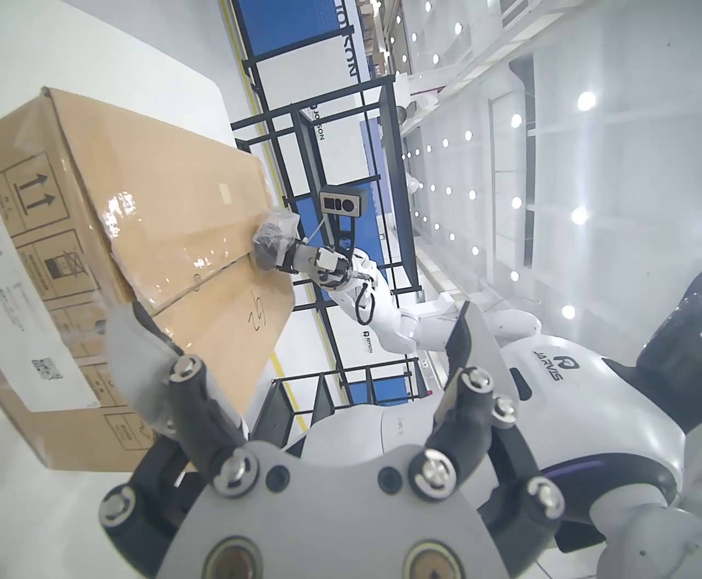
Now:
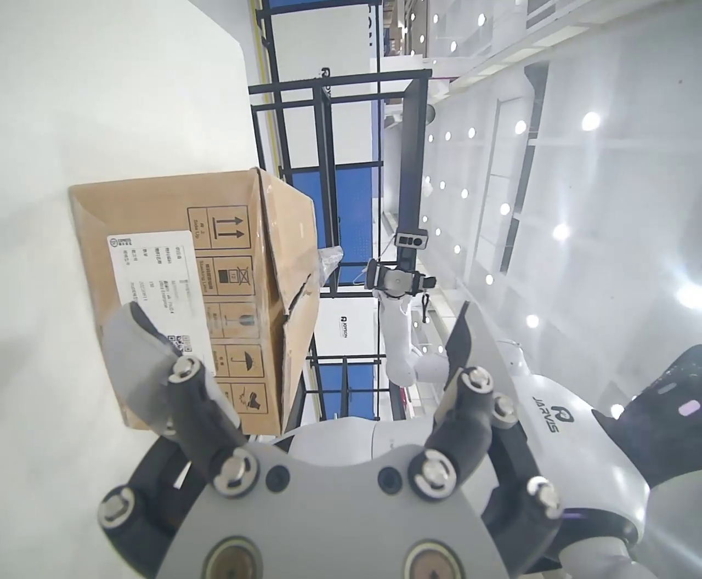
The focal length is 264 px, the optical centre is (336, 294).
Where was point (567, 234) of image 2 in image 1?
[586, 217]
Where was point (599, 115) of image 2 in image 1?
[593, 94]
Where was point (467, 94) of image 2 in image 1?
[457, 100]
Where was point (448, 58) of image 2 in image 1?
[432, 70]
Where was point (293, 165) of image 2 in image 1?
[295, 194]
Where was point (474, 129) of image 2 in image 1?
[470, 132]
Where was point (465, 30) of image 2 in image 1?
[445, 41]
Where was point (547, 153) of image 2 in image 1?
[549, 140]
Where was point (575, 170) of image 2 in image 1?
[580, 151]
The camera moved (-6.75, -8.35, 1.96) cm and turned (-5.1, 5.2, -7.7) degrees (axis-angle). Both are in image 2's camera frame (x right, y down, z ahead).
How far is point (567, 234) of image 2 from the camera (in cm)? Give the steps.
In image 1: (586, 217)
Lens distortion: too large to triangulate
Estimated depth ~ 426.6 cm
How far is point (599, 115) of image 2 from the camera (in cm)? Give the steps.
In image 1: (593, 94)
Lens distortion: too large to triangulate
Estimated depth ~ 353.9 cm
